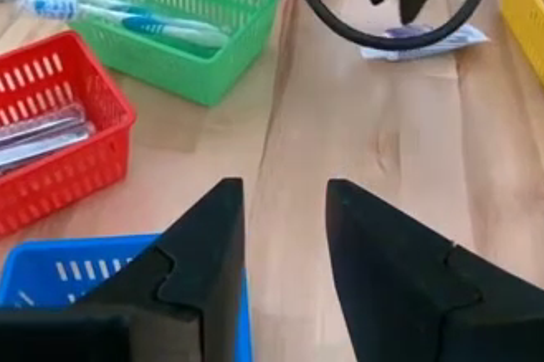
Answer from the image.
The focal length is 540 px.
(1) lateral delta fingertips to the blue slotted plastic basket seen at (57,268)
Tell me briefly.
Solution: Just about 0.10 m to the left.
(2) According to the camera on the gripper, do we move up or down to point at the blue slotted plastic basket seen at (57,268)? Answer in a sentence.
Solution: I'd say down.
(3) Along the gripper's forward direction, how far do the fingertips have left to the blue slotted plastic basket seen at (57,268)? Tell me briefly.
Solution: 0.12 m or so.
